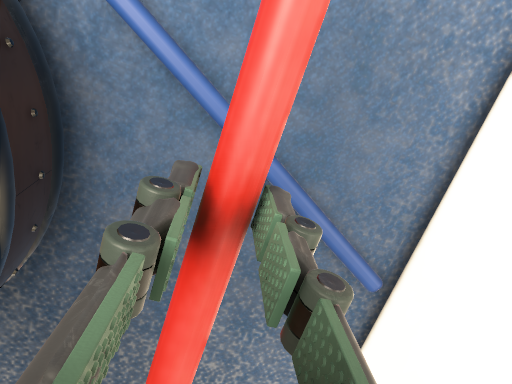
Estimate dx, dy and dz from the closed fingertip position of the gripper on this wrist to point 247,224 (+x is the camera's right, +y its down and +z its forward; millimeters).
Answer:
(9, 5, 5)

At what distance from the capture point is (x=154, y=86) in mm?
407

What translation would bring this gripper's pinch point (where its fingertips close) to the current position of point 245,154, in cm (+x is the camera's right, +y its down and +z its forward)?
(0.9, -2.5, -1.5)

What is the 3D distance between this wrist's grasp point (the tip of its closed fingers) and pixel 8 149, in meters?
0.230

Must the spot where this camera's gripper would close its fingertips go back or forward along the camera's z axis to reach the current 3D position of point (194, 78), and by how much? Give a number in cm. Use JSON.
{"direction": "forward", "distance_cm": 22.4}

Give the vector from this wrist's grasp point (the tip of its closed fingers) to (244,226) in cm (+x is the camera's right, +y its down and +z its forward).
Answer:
(0.8, 0.5, 0.3)

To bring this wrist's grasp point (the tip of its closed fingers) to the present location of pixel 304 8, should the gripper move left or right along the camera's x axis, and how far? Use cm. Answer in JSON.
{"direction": "right", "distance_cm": 3.0}

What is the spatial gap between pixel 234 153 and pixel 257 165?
0.011 m

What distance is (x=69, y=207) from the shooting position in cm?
45.3

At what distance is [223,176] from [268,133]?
2.6 cm

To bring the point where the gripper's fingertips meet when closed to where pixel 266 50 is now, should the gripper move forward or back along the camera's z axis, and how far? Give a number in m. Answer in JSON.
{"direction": "back", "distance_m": 0.029}

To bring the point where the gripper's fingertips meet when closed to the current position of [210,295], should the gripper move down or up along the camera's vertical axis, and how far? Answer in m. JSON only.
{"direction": "down", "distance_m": 0.039}

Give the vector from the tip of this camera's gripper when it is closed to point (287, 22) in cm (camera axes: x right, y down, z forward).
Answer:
(2.4, -7.1, -3.3)

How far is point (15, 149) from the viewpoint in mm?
315

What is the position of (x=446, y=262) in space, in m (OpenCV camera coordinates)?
(0.242, 0.090, 0.484)

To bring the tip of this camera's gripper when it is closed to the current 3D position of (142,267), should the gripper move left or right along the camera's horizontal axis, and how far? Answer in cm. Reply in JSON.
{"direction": "left", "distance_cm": 1.8}

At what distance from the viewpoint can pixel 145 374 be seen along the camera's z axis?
55.7cm

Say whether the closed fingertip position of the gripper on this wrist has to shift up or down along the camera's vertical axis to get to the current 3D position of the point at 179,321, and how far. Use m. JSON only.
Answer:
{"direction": "down", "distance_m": 0.053}

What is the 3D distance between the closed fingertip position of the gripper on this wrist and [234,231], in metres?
0.008

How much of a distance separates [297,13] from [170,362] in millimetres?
172
